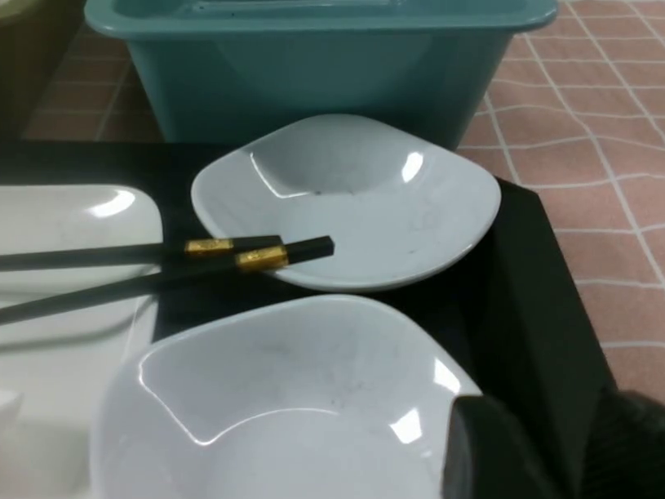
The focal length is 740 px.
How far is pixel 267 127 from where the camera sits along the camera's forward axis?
40.8 cm

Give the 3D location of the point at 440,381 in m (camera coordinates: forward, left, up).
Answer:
(0.264, -0.038, -0.047)

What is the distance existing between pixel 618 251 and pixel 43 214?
0.281 meters

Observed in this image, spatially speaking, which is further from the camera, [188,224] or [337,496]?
[188,224]

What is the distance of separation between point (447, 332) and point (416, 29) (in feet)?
0.478

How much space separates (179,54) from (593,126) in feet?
0.858

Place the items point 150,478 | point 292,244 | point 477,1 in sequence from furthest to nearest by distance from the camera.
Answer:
1. point 477,1
2. point 292,244
3. point 150,478

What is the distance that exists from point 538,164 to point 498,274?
0.148 metres

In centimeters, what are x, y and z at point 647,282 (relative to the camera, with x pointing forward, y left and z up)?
(35.7, -14.6, -1.6)

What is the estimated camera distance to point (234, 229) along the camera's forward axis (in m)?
0.347

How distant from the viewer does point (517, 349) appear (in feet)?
0.910

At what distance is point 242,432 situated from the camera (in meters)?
0.267

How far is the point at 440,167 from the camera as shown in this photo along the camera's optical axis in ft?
1.234

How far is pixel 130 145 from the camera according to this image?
0.404m

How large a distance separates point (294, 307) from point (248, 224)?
0.092 metres

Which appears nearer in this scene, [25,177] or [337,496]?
[337,496]

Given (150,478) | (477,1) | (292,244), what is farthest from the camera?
(477,1)

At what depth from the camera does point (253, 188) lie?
376 millimetres

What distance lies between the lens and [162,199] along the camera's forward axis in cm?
37.2

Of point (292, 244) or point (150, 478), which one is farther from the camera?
point (292, 244)

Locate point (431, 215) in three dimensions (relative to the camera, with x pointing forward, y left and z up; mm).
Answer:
(361, -47, 16)

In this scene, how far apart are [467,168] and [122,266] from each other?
17.1 cm

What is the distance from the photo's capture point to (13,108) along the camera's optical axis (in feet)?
1.359
